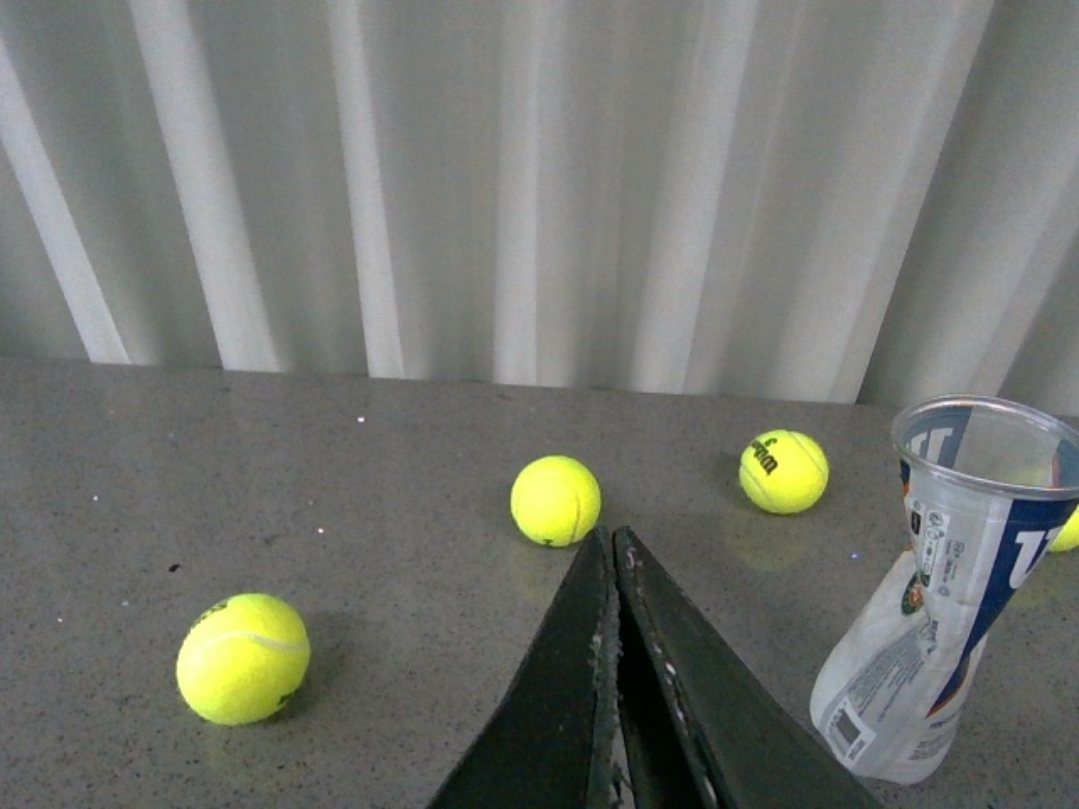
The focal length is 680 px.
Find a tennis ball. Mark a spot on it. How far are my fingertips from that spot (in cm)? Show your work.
Where the fingertips would meet: at (597, 556), depth ≈ 10.2 cm
Tennis ball: at (245, 653), depth ≈ 34.9 cm
Forward = object depth − fingertip depth = 34.9 − 10.2 = 24.7 cm
Right of the fingertips ≈ -16.2 cm
Down from the fingertips ≈ 10.3 cm
Total distance = √(forward² + right² + down²) = √(24.7² + (-16.2)² + 10.3²) = 31.3 cm
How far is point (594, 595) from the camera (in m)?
0.081
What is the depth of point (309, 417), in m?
0.655
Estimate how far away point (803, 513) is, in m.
0.565
